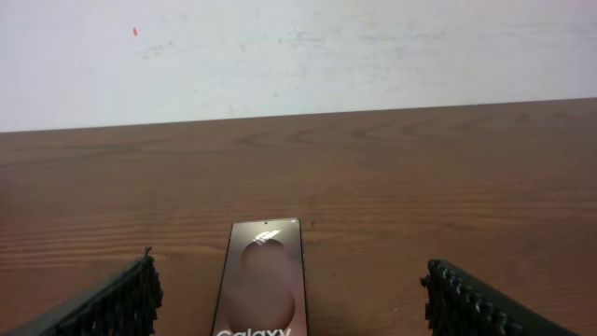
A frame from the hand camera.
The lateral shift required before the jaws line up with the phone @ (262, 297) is 1.3 inches left.
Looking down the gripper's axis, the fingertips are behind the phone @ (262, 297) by 4.7 inches.
